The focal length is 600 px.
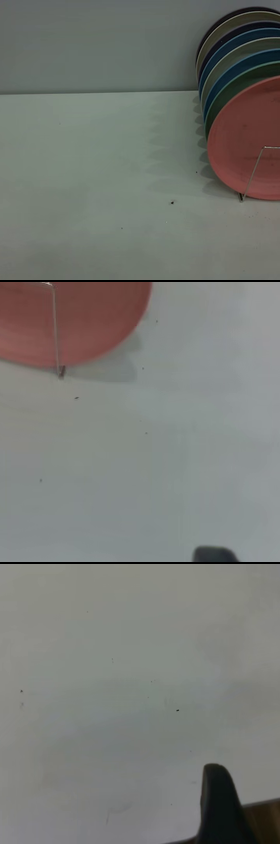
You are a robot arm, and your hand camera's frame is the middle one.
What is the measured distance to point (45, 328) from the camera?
1.721 feet

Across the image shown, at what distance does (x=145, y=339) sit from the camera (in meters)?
0.567

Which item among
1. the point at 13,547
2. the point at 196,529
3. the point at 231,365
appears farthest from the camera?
the point at 231,365

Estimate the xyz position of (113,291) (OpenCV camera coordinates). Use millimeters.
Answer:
(-22, -107, 495)

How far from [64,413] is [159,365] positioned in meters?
0.105

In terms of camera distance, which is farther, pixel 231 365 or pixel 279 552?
pixel 231 365

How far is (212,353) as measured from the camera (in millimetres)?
574

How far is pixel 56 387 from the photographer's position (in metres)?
0.518

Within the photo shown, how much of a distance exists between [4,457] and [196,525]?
161 mm

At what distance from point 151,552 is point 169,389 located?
156 mm

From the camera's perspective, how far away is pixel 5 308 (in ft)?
1.697

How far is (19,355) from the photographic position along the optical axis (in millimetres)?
523

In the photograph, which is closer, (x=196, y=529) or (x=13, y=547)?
(x=13, y=547)

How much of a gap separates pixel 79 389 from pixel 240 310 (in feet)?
0.630

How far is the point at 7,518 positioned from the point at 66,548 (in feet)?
0.165

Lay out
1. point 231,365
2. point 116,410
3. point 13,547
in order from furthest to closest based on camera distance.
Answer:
point 231,365 → point 116,410 → point 13,547

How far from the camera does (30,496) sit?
45.7 cm

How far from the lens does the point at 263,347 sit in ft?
1.934

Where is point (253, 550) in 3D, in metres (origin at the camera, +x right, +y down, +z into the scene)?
(0.086, 0.099, 0.472)

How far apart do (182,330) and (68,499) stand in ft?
0.697

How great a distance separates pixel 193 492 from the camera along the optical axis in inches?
19.25

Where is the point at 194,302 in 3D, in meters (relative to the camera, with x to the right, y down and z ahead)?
(0.053, -0.117, 0.604)

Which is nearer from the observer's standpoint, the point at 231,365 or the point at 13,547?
the point at 13,547
